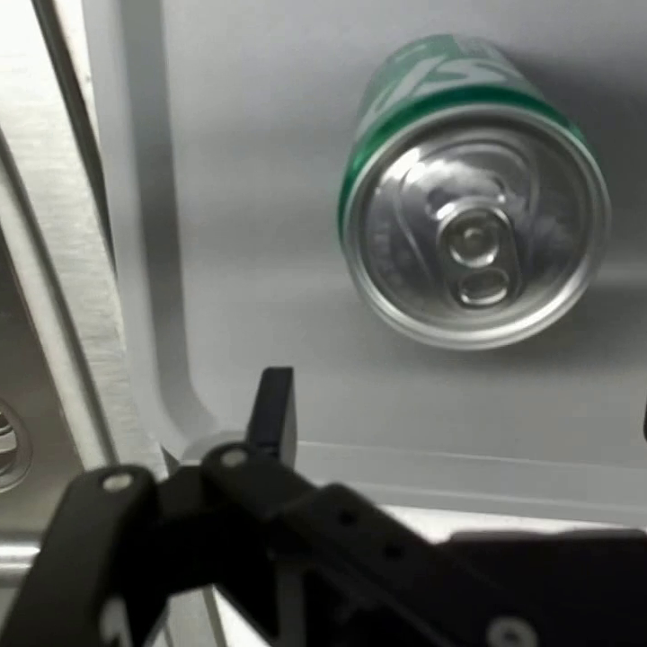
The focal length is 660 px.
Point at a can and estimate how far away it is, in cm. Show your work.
Pixel: (472, 200)
Edge pixels: (365, 299), (554, 108)
Size in the image = sqrt((554 - 365)^2 + (299 - 108)^2) = 269 px
Actual size: about 5.6 cm
Depth = focal length * actual size / size in the image = 660 * 5.6 / 269 = 13.7 cm
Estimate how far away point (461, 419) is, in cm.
29.1
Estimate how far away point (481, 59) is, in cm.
16.4
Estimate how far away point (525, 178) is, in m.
0.132
